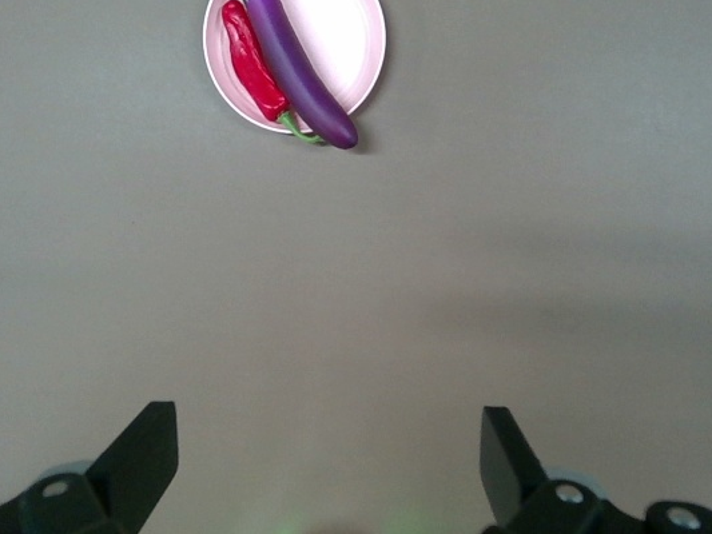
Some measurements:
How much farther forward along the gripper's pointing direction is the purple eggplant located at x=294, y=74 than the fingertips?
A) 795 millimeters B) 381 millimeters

B

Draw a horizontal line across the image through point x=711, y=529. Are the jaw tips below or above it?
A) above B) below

A

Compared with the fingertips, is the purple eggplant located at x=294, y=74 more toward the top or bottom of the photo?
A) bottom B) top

B

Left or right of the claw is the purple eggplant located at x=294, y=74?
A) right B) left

B

